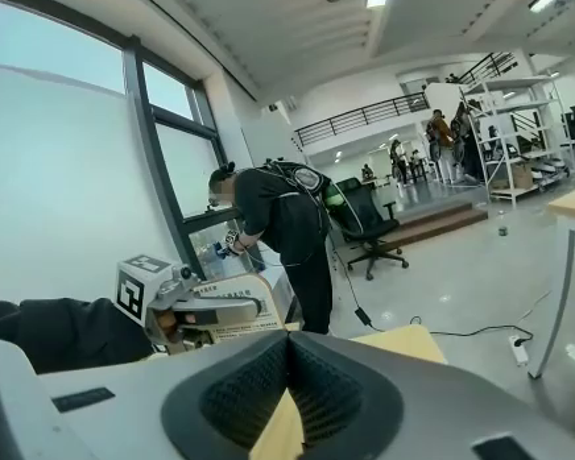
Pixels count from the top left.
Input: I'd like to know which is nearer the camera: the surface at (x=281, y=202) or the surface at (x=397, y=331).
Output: The surface at (x=397, y=331)
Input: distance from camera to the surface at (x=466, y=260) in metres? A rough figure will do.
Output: 1.43 metres
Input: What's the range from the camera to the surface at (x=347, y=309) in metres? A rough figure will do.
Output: 1.52 metres
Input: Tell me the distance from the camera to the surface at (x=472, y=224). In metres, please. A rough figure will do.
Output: 1.97 metres
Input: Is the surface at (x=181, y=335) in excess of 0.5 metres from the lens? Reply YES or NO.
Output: NO
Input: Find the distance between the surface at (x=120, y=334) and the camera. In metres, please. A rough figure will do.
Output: 0.21 metres
